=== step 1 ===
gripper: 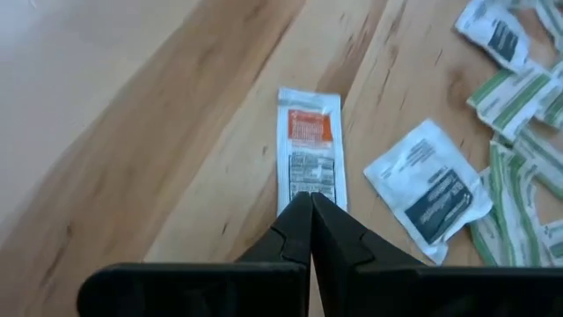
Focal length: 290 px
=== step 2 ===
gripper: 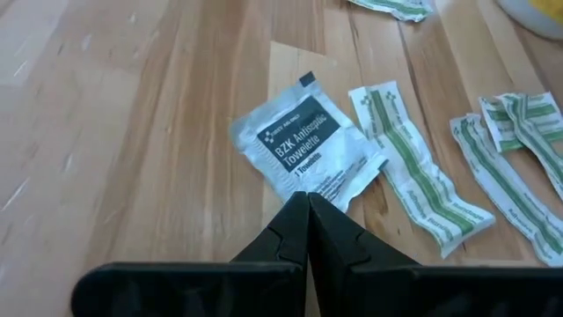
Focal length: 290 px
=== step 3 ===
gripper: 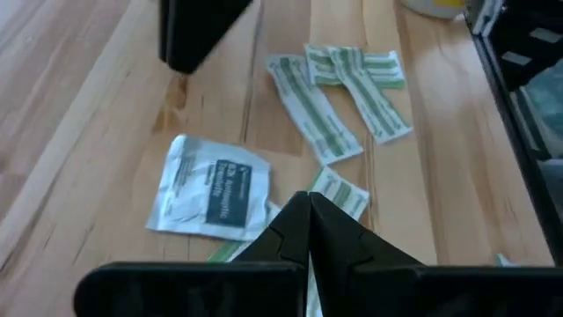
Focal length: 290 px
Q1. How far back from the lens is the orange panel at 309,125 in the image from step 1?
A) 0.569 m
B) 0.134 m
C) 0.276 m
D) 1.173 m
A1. B

